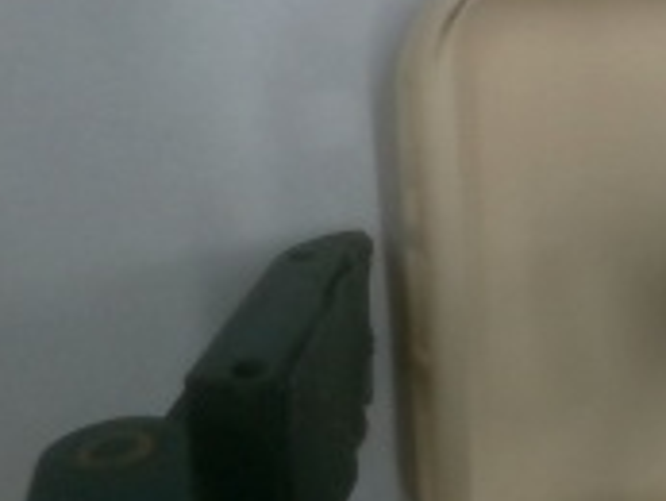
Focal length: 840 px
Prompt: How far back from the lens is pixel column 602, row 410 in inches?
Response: 4.6

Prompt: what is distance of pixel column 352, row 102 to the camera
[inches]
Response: 4.1

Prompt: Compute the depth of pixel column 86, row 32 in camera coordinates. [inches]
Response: 3.9

